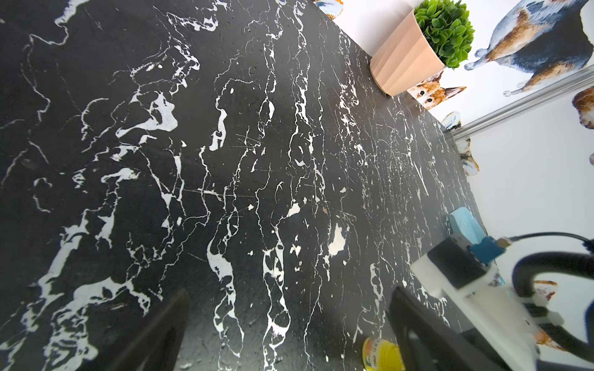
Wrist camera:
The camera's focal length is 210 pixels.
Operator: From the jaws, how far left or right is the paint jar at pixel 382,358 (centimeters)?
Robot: right by 9.6
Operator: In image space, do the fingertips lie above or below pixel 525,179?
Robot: below
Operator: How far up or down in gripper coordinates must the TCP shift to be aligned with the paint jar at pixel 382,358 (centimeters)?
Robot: down by 16.6
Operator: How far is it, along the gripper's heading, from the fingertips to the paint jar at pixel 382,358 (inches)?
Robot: 2.1
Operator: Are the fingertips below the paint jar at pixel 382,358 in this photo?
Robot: no
